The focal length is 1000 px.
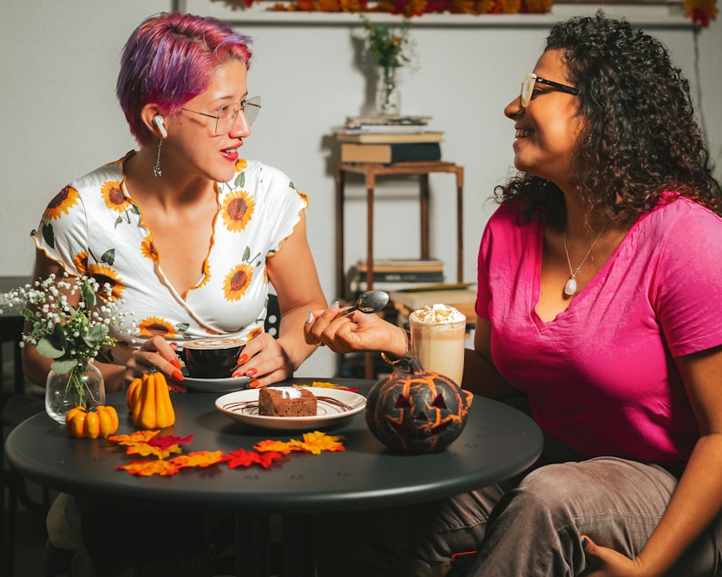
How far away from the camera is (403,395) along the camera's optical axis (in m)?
1.34

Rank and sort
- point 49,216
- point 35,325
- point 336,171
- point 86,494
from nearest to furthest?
point 86,494, point 35,325, point 49,216, point 336,171

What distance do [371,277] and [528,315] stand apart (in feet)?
5.81

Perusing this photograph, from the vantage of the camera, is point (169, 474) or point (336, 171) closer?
point (169, 474)

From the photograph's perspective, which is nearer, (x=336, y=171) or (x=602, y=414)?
(x=602, y=414)

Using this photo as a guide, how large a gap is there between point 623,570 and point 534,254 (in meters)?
0.60

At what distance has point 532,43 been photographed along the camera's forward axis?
366cm

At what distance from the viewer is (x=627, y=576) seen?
1391mm

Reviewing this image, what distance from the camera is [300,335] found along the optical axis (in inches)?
79.7

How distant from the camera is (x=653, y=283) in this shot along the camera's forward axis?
155 centimetres

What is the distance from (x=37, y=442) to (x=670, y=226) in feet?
3.28

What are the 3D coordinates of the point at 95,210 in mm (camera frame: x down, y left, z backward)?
(-156, 530, -2008)

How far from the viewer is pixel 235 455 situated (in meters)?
1.33

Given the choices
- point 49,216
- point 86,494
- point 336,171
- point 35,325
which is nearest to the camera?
point 86,494

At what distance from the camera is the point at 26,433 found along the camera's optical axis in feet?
4.82

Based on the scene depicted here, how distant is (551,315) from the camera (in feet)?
5.57

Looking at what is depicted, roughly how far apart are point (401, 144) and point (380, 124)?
0.10 m

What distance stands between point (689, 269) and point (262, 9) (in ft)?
7.71

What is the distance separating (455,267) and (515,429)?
7.49ft

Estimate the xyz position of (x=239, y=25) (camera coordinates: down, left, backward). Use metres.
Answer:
(-0.92, 0.42, -3.49)

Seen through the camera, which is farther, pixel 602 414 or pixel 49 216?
pixel 49 216

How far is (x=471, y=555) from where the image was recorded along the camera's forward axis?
1616 mm

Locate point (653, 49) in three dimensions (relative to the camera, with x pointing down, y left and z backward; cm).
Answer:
(-41, -50, -171)
